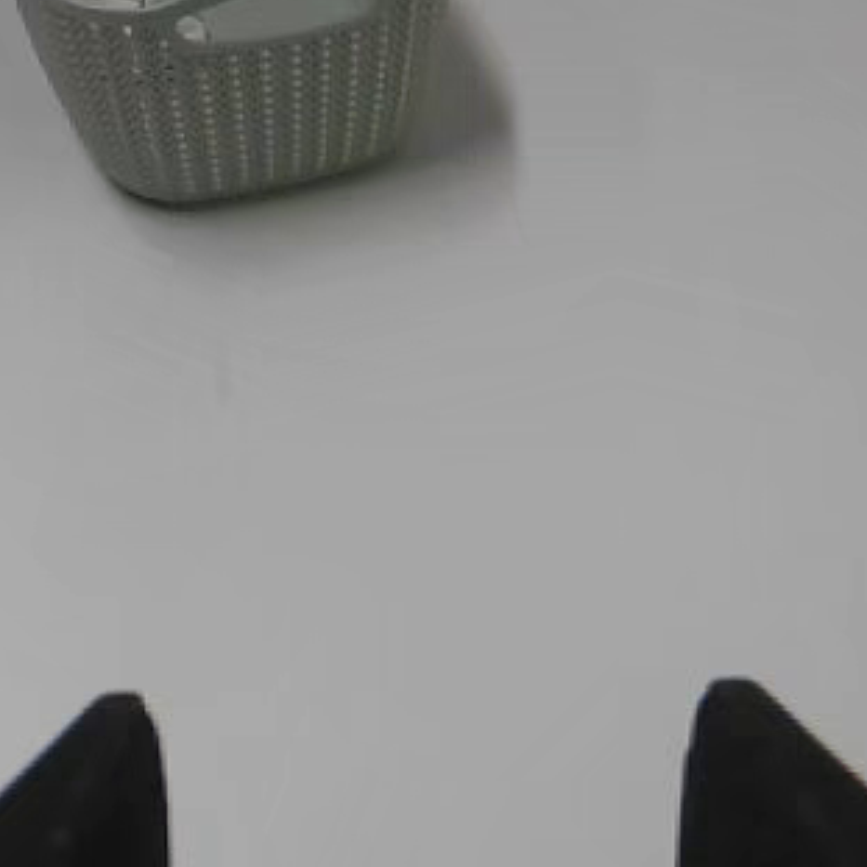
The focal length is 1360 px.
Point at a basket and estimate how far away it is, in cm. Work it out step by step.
Pixel: (269, 68)
Edges: (34, 45), (430, 45)
Size in pixels = 430 - 34 = 396 px
True size ≈ 13.3 cm
Depth = focal length × true size / size in pixels = 1360 × 13.3 / 396 = 45.7 cm
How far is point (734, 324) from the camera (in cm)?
46.9
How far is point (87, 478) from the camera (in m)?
0.421
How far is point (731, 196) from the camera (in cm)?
50.9
